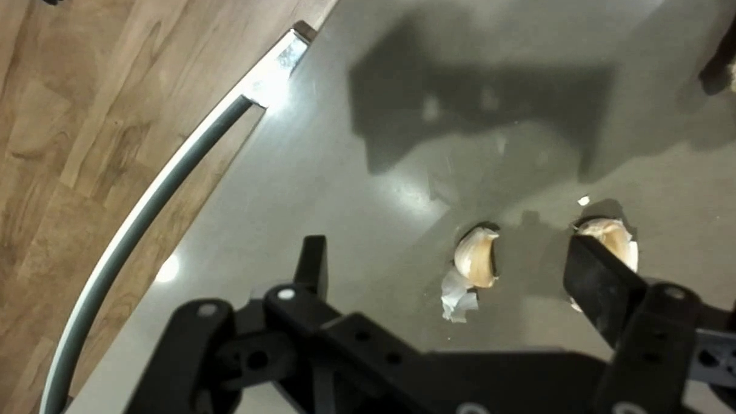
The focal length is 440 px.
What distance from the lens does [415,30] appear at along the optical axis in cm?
17.4

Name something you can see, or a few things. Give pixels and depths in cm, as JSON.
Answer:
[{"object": "dishwasher handle", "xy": [151, 199], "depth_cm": 33.8}]

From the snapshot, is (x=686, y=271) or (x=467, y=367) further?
(x=686, y=271)

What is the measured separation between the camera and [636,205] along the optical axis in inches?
8.08

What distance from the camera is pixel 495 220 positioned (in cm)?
21.4

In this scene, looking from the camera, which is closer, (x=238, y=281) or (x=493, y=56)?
(x=493, y=56)

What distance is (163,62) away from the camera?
1130mm

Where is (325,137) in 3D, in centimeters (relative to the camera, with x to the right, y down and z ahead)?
(-1.9, -3.1, 19.8)

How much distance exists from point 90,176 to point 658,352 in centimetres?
150.7

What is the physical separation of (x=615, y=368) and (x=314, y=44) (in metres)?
0.15

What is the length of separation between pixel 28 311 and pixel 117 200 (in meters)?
0.66

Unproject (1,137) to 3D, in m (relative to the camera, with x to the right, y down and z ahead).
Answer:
(-1.036, -0.196, 1.258)

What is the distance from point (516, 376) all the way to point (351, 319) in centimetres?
3.6

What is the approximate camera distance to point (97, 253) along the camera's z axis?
4.751 feet

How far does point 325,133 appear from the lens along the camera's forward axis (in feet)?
0.65

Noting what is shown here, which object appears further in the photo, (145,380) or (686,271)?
(686,271)

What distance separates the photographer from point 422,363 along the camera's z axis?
0.08 m

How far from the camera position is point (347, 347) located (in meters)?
0.09
